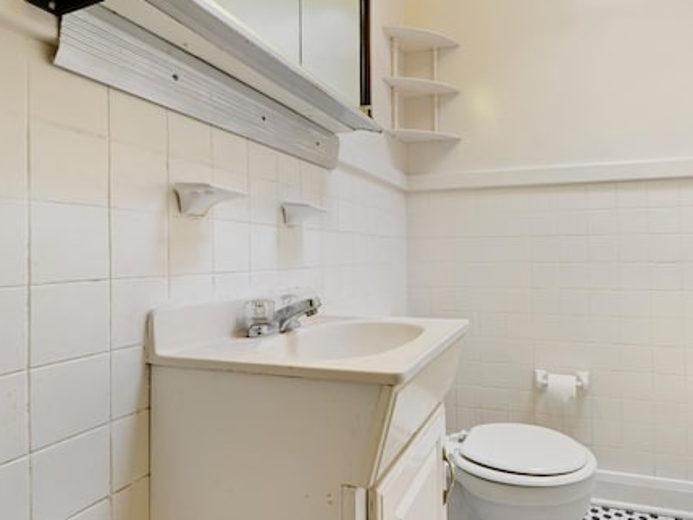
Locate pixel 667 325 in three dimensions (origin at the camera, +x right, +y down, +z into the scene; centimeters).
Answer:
(133, 27, 174)

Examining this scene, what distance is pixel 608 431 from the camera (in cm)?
182

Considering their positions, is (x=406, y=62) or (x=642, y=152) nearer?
(x=642, y=152)

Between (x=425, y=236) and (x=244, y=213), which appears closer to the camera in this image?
(x=244, y=213)

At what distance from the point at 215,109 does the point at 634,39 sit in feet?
5.92

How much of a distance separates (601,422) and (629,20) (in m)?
1.71

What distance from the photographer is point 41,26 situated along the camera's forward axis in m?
0.67

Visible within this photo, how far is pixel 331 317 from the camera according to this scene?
4.13ft

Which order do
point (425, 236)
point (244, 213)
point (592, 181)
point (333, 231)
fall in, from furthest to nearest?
point (425, 236)
point (592, 181)
point (333, 231)
point (244, 213)

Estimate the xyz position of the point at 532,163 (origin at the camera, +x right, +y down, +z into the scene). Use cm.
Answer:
(84, -43, 195)

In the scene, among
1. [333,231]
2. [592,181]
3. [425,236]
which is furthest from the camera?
[425,236]

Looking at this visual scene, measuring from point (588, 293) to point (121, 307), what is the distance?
1774 millimetres

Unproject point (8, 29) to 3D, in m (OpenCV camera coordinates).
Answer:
(-0.45, -0.31, 0.65)

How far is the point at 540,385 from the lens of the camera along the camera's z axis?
186 cm

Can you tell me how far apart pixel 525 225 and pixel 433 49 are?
0.95 metres

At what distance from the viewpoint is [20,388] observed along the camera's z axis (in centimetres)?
66

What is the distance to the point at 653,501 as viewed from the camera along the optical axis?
175 cm

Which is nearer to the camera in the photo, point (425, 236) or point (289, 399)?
point (289, 399)

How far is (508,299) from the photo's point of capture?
1.99 metres

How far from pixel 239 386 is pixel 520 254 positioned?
1.57 m

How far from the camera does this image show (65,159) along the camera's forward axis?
716 mm

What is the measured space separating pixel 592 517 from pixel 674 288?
1.00 metres

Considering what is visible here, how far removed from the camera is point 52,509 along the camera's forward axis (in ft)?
2.28
